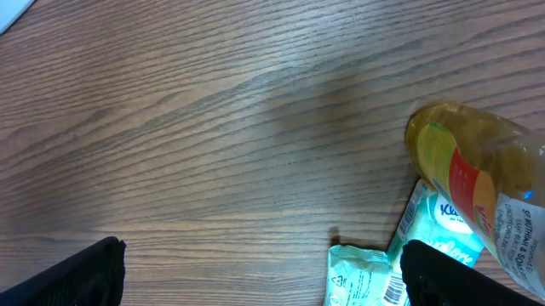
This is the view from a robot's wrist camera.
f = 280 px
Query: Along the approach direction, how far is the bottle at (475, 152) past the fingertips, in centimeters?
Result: 3.6 centimeters
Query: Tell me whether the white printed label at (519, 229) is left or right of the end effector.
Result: right
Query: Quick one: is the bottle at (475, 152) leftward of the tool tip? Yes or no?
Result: no
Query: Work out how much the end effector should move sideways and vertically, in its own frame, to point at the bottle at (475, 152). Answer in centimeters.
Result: right 8.8 centimeters, up 2.2 centimeters
